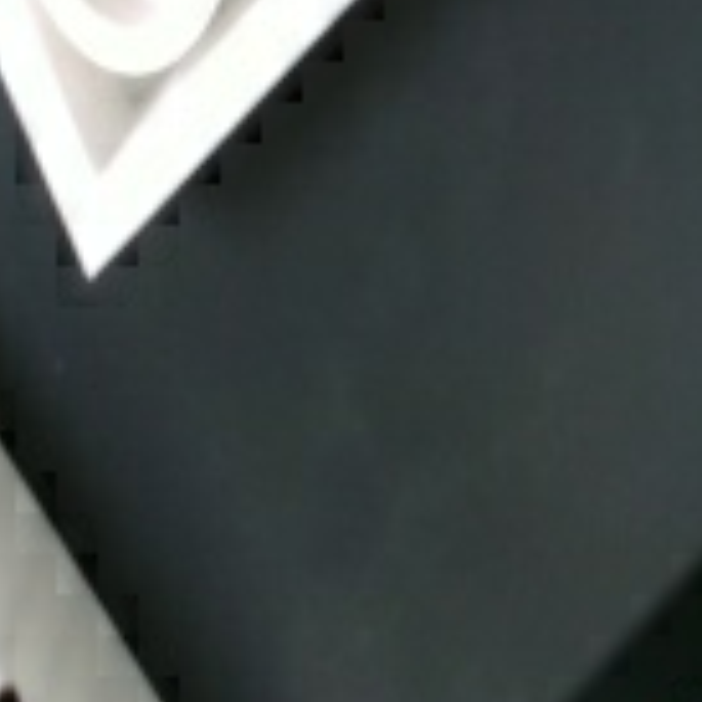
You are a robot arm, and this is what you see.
depth of the surface at (576, 514) (centimetres)	16.3
lens-to-surface at (463, 320) distance (centimetres)	15.3
real distance the surface at (304, 228) to the surface at (576, 514) (centimetres)	6.3
estimated 3D distance, the surface at (48, 612) to the surface at (258, 156) (centimetres)	6.4
the surface at (48, 612) depth (from camera) (centimetres)	15.3
depth at the surface at (581, 586) (centimetres)	16.7
direct distance the surface at (581, 586)–the surface at (28, 258) (centimetres)	11.4
the surface at (258, 156) z-depth (centimetres)	14.5
